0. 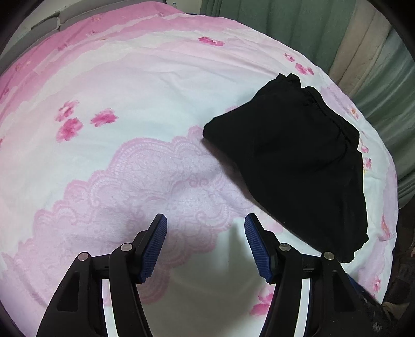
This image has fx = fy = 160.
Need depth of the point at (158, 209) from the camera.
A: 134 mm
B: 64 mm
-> A
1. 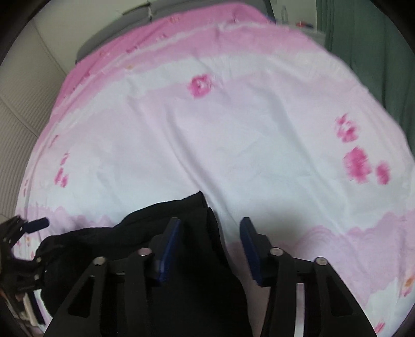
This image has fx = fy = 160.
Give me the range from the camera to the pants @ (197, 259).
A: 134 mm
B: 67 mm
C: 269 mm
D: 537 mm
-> A
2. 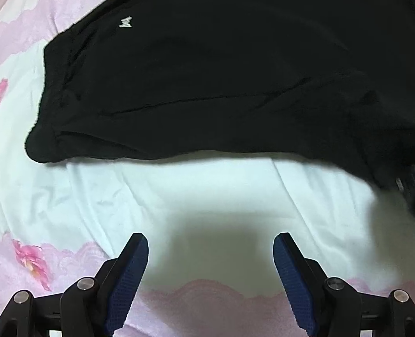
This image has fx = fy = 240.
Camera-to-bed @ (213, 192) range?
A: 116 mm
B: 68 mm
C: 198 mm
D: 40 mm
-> C
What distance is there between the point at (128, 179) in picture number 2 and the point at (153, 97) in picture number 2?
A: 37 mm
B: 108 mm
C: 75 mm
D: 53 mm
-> C
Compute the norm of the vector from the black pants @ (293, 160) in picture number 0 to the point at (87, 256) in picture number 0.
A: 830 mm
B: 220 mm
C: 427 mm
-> B
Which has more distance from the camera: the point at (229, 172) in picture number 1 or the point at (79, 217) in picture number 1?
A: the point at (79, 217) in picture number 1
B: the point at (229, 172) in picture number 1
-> A
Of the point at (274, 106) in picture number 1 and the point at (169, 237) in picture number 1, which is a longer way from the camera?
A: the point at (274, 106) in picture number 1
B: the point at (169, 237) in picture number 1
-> A
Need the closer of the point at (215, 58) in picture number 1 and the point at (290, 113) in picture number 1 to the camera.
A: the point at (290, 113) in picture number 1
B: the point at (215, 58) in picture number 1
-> A
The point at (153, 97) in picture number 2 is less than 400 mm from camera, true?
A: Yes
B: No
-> A
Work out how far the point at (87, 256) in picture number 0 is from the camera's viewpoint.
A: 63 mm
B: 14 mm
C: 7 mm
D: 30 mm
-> A
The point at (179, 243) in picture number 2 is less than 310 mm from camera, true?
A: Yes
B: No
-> A
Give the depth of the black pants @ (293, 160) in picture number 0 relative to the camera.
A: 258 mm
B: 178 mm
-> B
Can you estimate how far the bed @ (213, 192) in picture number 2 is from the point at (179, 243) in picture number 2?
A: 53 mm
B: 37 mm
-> A
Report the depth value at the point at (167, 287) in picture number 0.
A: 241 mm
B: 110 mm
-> B
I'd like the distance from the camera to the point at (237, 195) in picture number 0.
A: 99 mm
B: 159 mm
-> B
